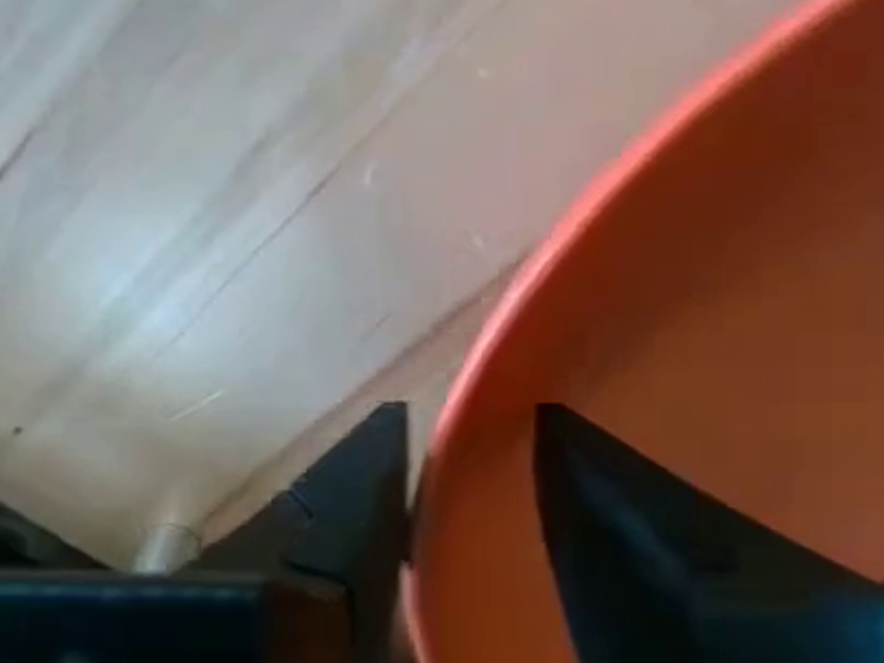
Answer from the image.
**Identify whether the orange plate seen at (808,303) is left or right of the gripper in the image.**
Easy: right.

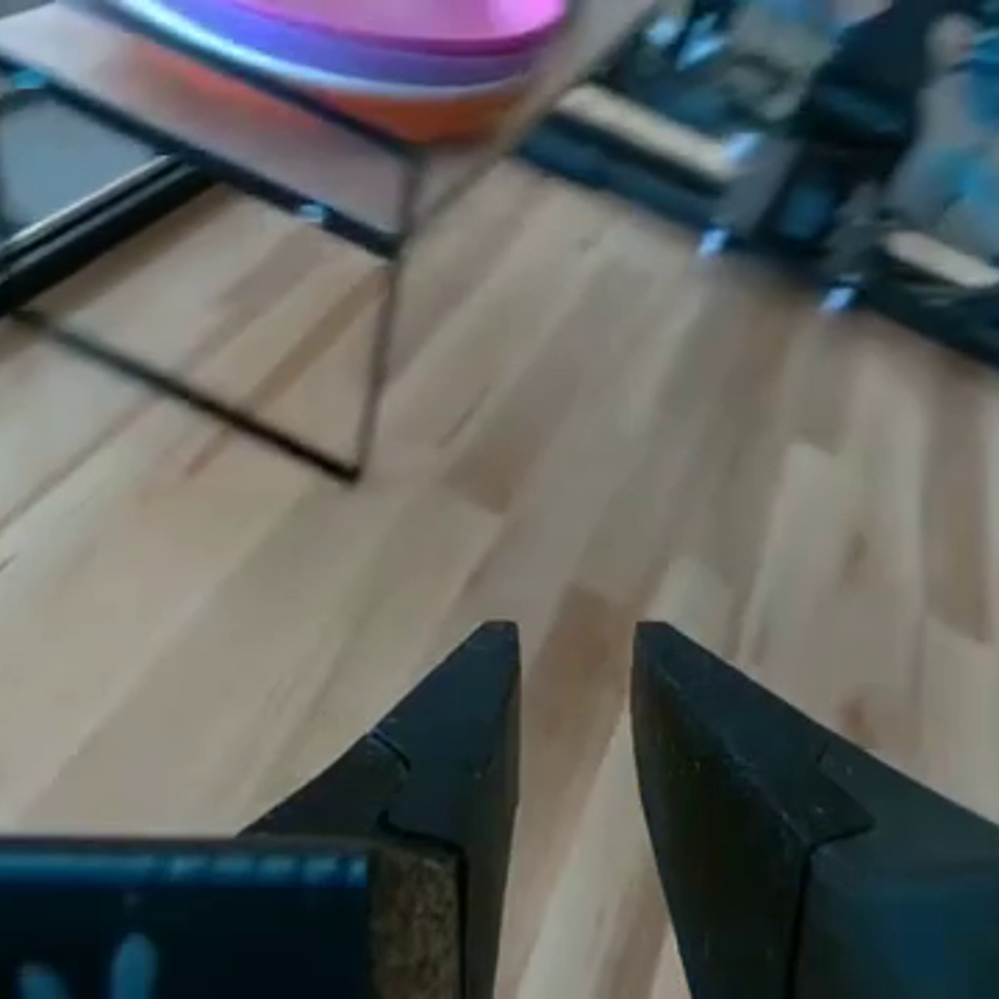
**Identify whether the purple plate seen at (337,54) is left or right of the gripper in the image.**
Easy: left.

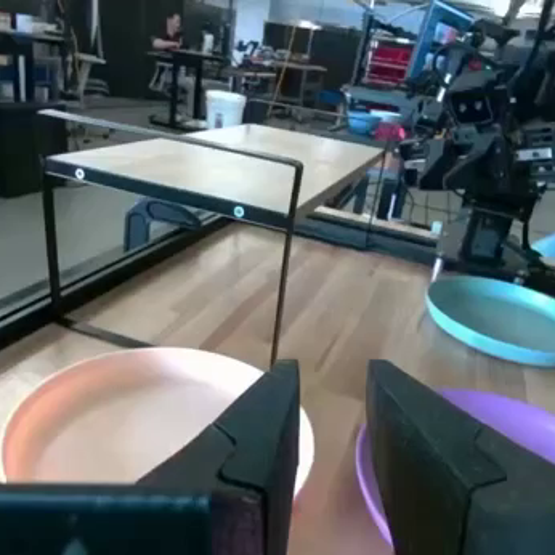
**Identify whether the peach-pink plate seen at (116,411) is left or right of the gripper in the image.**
Easy: left.

